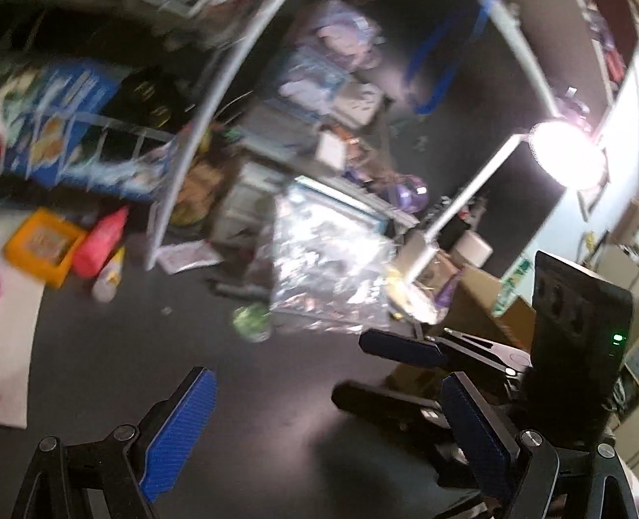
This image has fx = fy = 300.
pixel of the dark desk: (227, 396)
